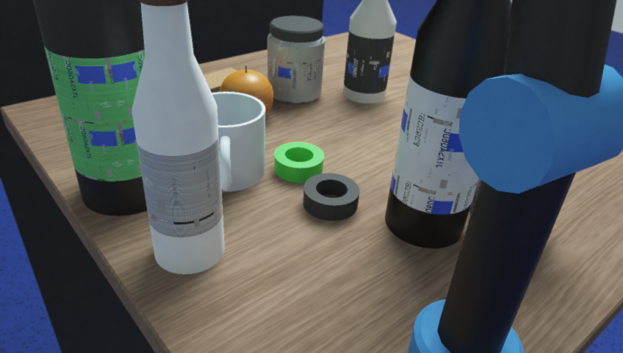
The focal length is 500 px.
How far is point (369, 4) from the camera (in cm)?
65.1
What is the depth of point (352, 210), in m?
0.487
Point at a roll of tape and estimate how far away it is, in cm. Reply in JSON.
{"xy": [330, 205], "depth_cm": 47.2}
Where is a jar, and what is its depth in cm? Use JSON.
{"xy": [295, 59], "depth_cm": 65.1}
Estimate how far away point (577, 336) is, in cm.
38.1
